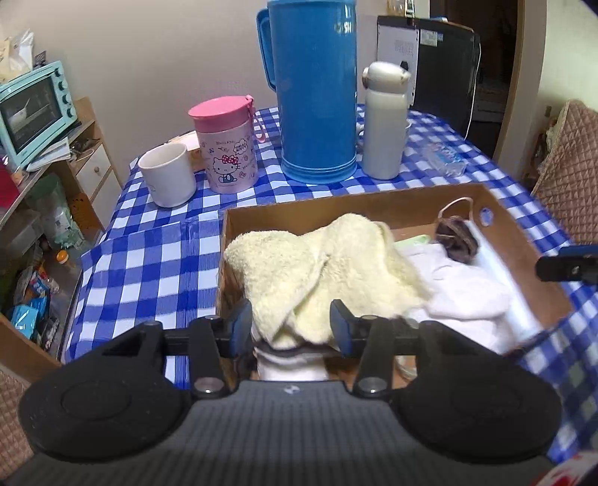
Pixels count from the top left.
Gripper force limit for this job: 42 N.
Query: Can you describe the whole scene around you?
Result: I'm looking over a table covered in a blue and white checked cloth, with a cardboard box holding a cream towel and some white cloths. Behind the box are a white cup, a pink Hello Kitty container, a tall blue jug and a white bottle. To the left is a cluttered shelf with a light blue toaster oven on it, and a doorway is at the back right.
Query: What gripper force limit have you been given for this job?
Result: 42 N
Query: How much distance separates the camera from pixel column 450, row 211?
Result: About 13.3 inches from the camera.
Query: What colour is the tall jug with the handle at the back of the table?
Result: Blue
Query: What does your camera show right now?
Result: My gripper is in front of an open cardboard box of folded cloths on a table with a checked tablecloth, with cups and bottles behind it.
